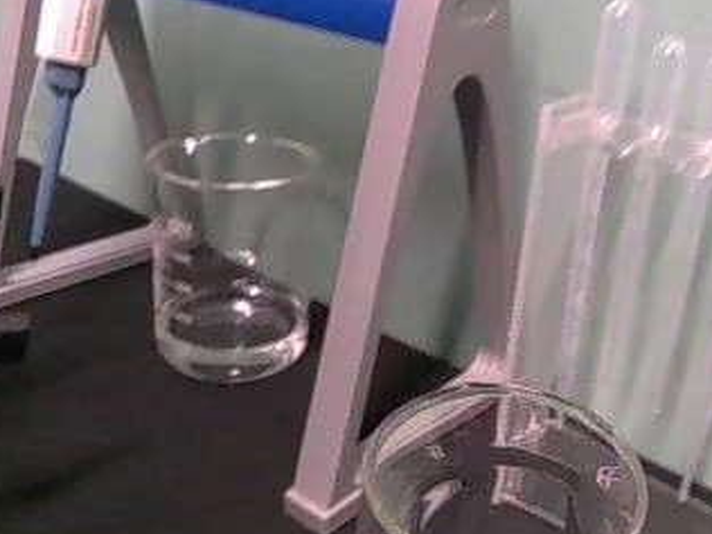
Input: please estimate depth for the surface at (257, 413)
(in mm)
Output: Approx. 475 mm.
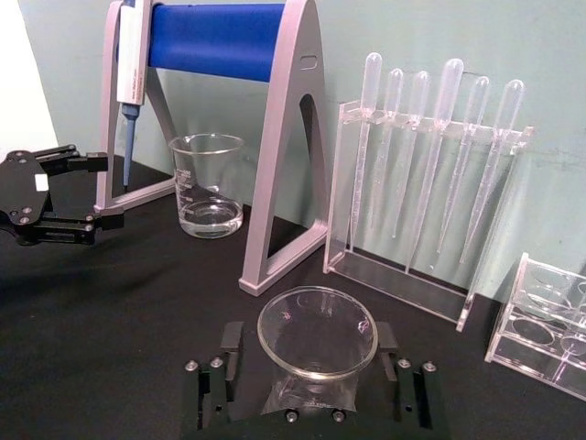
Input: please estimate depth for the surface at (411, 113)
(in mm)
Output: Approx. 318 mm.
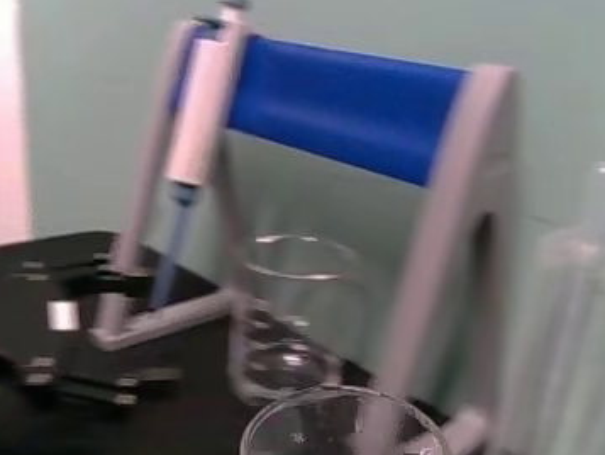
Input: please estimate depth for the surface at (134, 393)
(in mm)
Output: Approx. 336 mm.
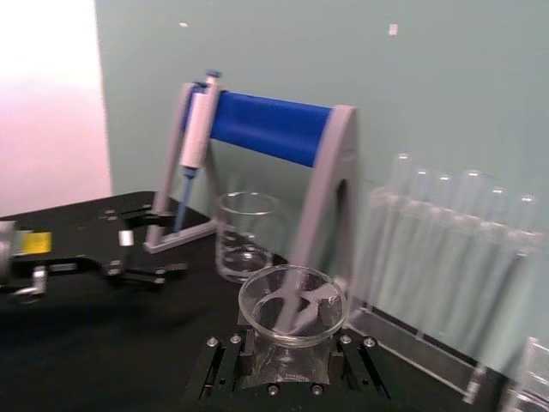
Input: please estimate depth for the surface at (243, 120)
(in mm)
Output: Approx. 448 mm.
